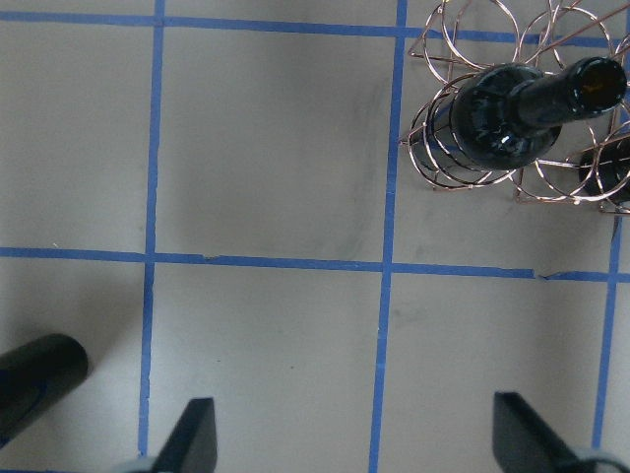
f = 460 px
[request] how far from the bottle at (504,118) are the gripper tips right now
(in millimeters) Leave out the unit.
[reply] 201
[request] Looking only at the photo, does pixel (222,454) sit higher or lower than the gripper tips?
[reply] lower
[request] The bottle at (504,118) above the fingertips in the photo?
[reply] yes
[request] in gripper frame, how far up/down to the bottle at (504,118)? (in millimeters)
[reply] up 119
